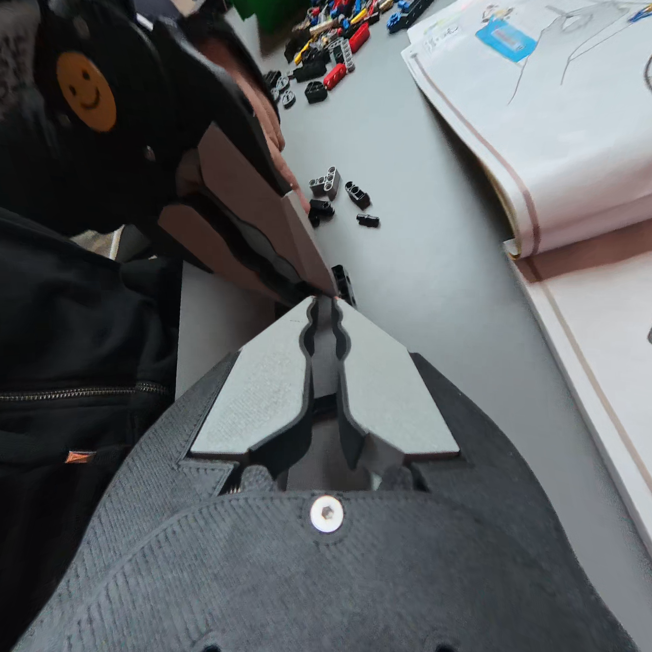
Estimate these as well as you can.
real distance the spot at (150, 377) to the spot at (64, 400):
72 mm
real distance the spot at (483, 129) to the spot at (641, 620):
203 mm
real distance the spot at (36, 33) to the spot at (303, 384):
169 mm
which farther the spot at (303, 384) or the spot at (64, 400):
the spot at (64, 400)
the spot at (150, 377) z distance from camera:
225 mm
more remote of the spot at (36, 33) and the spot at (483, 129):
the spot at (483, 129)
